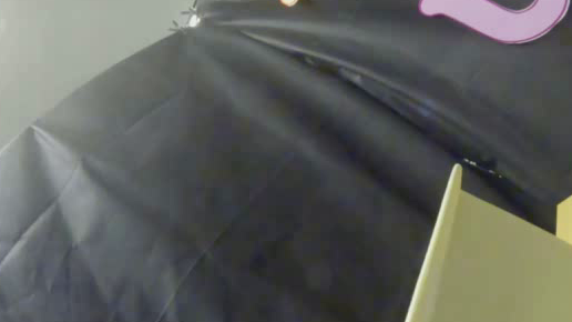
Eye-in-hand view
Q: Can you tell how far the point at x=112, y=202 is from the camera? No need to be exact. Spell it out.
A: seventy-two centimetres
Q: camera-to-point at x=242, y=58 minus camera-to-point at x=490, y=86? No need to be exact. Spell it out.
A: twenty-seven centimetres
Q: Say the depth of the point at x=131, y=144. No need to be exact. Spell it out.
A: eighty-three centimetres
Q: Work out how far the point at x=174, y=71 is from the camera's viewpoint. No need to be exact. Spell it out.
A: one hundred three centimetres
